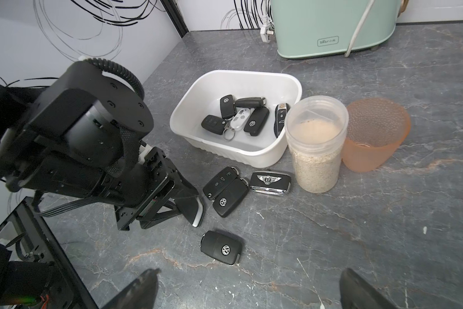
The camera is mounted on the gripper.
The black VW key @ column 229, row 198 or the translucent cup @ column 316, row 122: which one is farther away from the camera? My answer is the black VW key.
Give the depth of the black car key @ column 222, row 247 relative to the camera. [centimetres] Looks like 27.5 cm.
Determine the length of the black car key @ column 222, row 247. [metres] close to 0.066 m
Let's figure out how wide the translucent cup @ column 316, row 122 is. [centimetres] Approximately 5.7 cm.
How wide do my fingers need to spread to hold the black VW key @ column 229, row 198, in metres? About 0.034 m.
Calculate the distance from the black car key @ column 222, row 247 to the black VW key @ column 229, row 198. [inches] I'd say 2.8 in.
